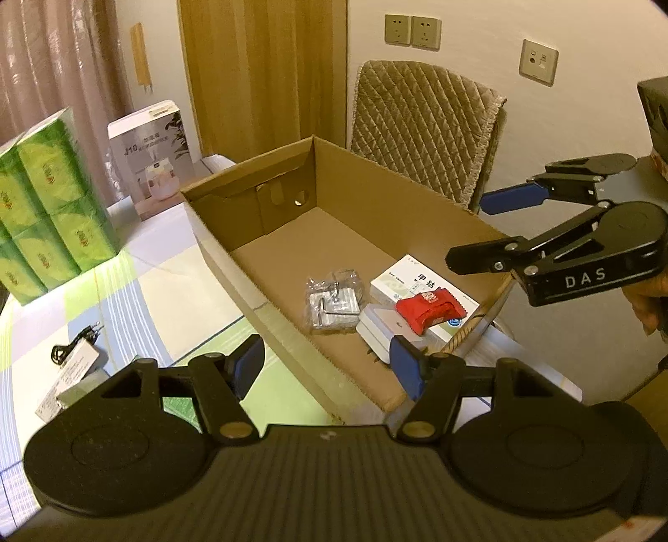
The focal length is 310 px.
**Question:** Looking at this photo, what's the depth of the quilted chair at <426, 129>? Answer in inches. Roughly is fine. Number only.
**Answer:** 28

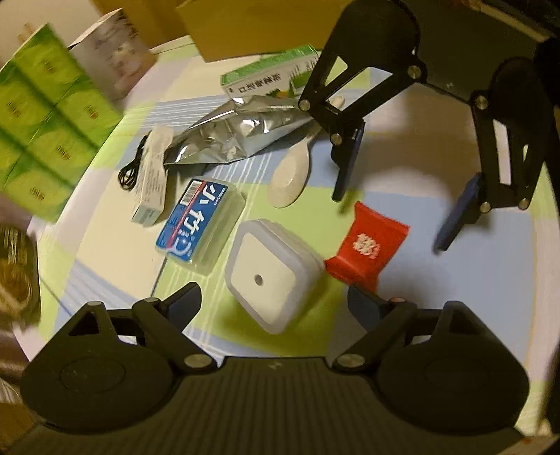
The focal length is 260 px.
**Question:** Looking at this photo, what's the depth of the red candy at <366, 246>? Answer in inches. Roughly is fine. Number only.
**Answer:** 7

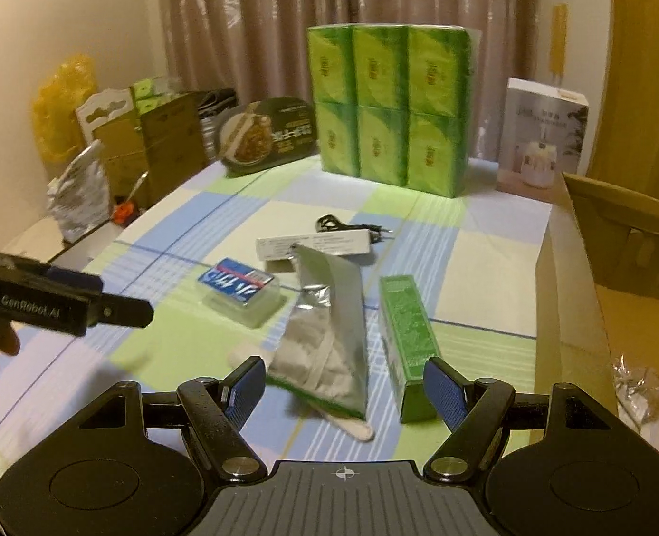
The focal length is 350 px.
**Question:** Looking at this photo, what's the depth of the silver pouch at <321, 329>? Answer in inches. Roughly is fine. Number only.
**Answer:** 11

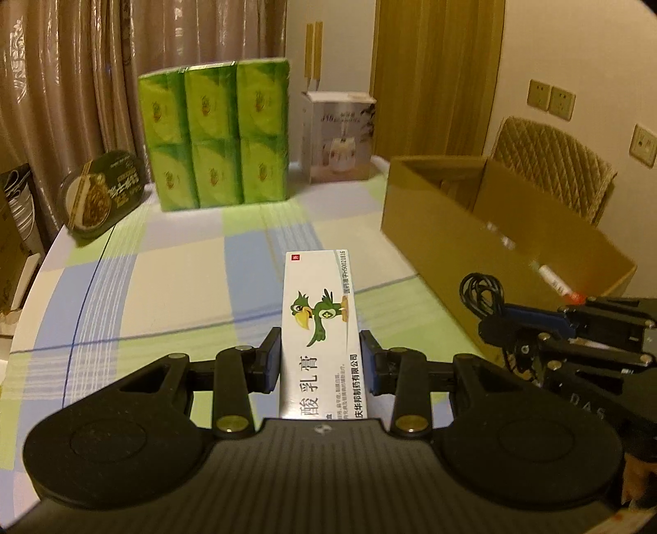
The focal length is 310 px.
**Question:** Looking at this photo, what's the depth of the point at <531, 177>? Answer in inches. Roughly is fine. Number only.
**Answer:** 29

